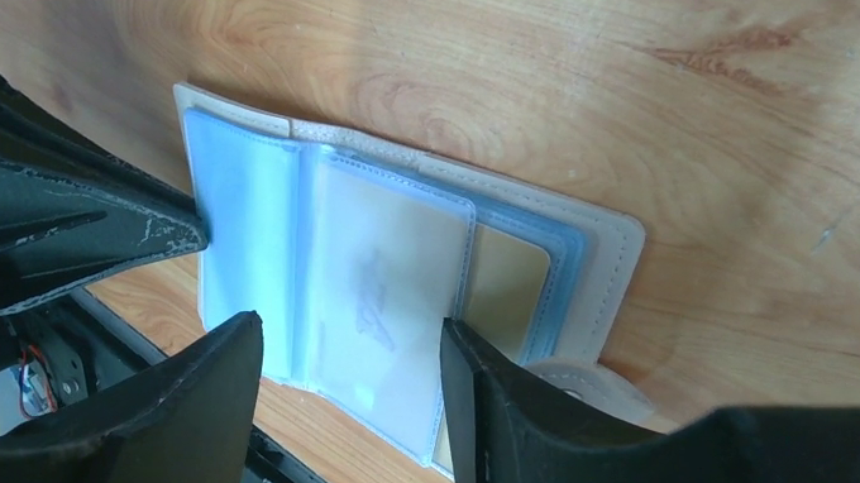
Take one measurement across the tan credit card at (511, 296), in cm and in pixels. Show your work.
True span ≈ 1.9 cm
Opposite edges: (468, 283), (536, 305)
Span in the image = √((536 − 468)² + (305 − 283)²) = 71 px
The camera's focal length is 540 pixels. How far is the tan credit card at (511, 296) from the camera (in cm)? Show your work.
Distance from the camera = focal length × true span / span in the image = 540 × 1.9 / 71 = 14.5 cm
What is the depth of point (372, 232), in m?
0.163
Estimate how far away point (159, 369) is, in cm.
10.2
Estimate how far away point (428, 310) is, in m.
0.161
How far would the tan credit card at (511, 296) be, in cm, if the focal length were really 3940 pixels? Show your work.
Distance from the camera = focal length × true span / span in the image = 3940 × 1.9 / 71 = 105.4 cm
